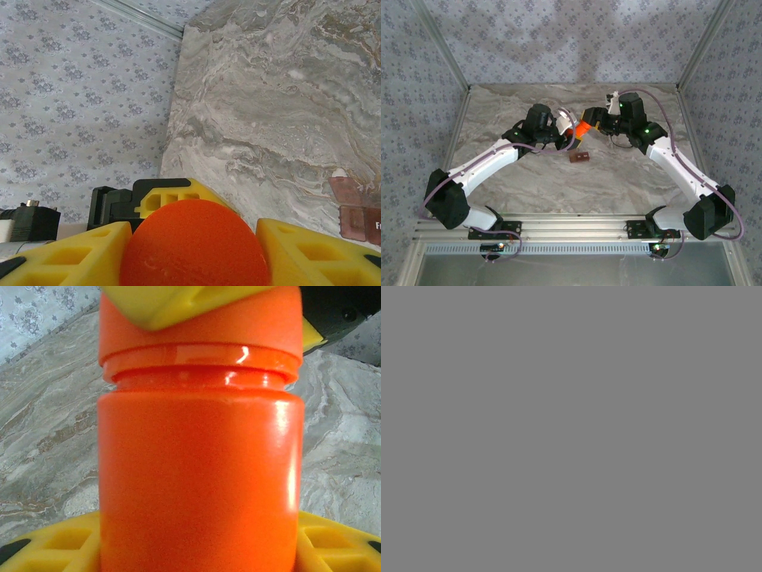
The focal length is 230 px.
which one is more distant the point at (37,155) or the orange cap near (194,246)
The point at (37,155).

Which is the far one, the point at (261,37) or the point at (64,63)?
The point at (64,63).

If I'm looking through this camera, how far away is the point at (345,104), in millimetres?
Around 318 millimetres.

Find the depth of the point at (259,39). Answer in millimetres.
Around 473 millimetres.

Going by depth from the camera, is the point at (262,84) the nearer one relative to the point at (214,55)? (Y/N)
Y.

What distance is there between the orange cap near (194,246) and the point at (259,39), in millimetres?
Around 489 millimetres.

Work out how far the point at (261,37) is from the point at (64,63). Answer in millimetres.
Around 525 millimetres.

